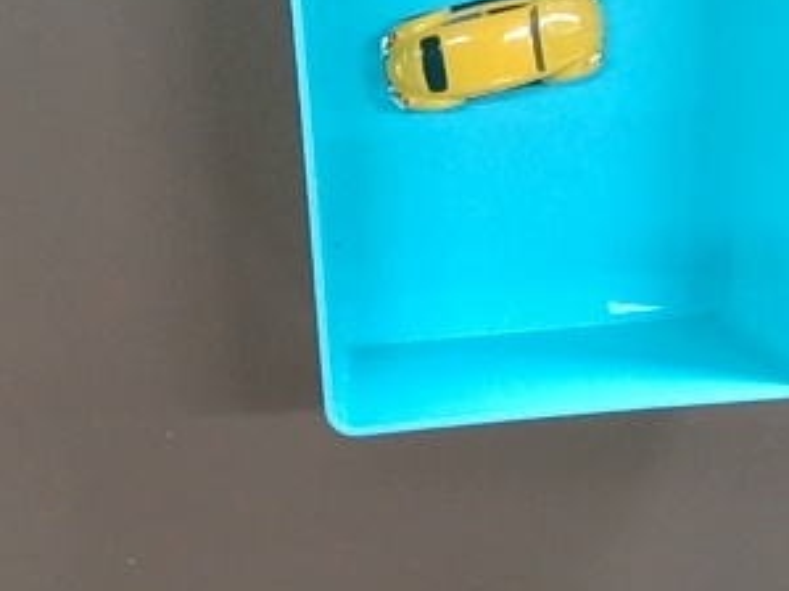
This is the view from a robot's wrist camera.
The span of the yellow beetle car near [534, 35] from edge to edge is 4.2 cm.
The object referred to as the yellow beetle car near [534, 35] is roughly 10.5 cm long.
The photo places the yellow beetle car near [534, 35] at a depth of 48.3 cm.
